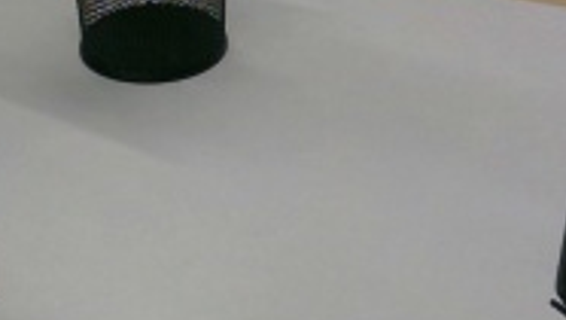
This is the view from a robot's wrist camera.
What's the distance to the point at (59, 77) from the camera position in cm? Tell me briefly. Roughly 33.8 centimeters from the viewpoint.
Can you tell how far the point at (19, 135) is from the camera in cm? Tell me briefly. Roughly 29.7 centimeters from the viewpoint.
What's the depth to the point at (34, 141) in cm? Tell me briefly. 29.5 centimeters or so.
Estimate the distance from the camera to the point at (31, 19). I need it in cm. Tell me briefly. The depth is 38.9 centimeters.
Camera-to-point at (366, 260) range in cm? Tell me briefly. Close to 25.0 centimeters.
Measure the point at (366, 260) to the point at (19, 135), straight line. I need it in cm. Tell me briefly. Best guess: 16.7 centimeters.
Hey, which is nearer the camera, the point at (366, 38) or the point at (202, 114)? Tell me briefly. The point at (202, 114) is closer to the camera.
